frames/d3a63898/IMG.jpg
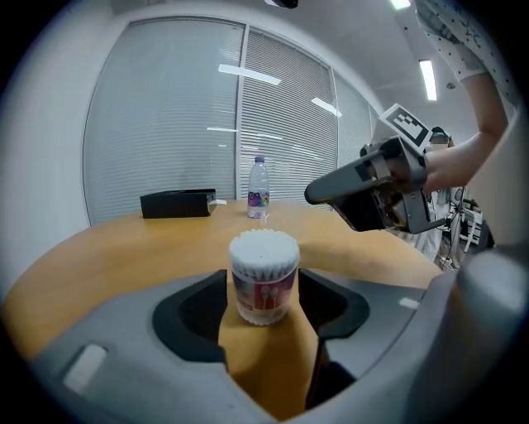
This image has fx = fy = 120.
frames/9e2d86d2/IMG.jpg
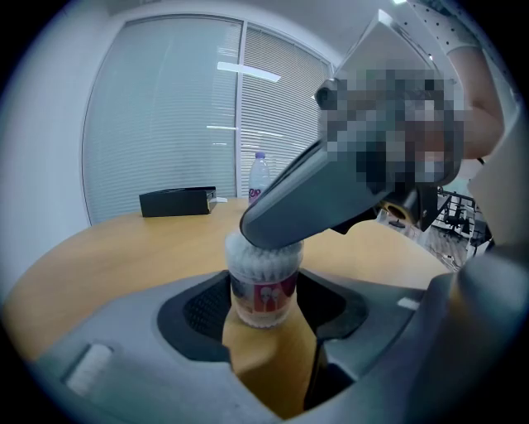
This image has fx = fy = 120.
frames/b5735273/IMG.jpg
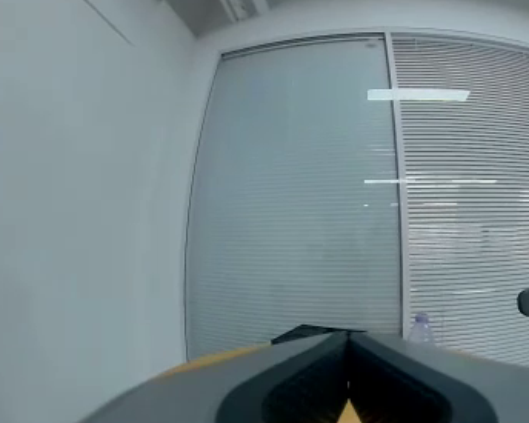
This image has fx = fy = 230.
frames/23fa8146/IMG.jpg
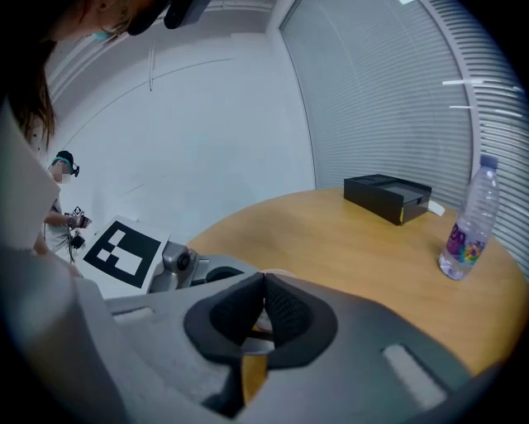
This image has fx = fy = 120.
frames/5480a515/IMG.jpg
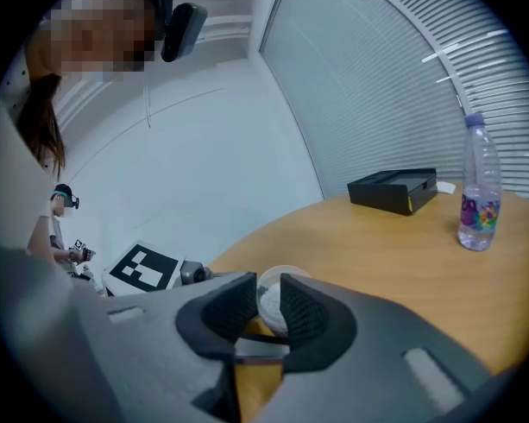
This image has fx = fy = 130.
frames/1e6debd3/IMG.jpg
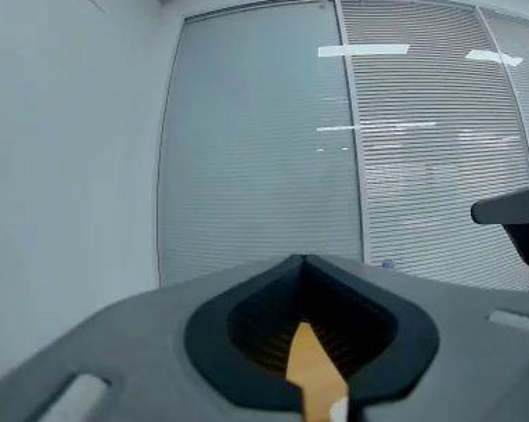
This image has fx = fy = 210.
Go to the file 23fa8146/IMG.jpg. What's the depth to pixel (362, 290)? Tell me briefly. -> Depth: 13.8 centimeters.
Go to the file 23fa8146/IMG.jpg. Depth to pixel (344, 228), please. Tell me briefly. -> Close to 28.8 centimeters.
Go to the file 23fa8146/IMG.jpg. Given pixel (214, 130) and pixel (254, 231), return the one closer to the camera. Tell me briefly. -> Going with pixel (254, 231).
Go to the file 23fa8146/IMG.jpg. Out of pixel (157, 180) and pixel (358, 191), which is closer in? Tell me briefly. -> Pixel (358, 191), by the look of it.
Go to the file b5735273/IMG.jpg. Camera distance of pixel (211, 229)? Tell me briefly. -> Depth: 123.8 centimeters.
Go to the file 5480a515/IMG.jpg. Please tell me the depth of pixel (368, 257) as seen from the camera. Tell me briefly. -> That's 19.0 centimeters.
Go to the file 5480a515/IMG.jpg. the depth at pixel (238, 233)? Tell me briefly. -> Looks like 123.3 centimeters.
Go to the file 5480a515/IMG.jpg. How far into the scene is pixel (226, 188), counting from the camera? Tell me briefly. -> 117.7 centimeters.
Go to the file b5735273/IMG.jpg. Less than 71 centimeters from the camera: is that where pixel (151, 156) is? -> no
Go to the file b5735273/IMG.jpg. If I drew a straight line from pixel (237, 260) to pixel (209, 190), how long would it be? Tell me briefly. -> That's roughly 41.1 centimeters.
